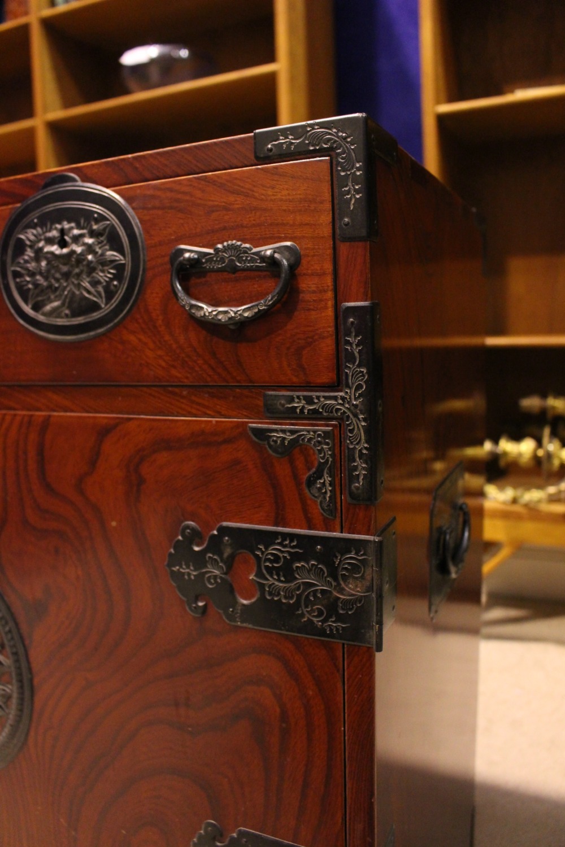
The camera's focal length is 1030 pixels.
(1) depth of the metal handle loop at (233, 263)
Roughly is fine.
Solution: 25 inches, roughly.
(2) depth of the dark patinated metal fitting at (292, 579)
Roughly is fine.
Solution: 25 inches, roughly.
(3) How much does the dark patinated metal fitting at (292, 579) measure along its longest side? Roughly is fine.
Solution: Roughly 6 inches at its longest.
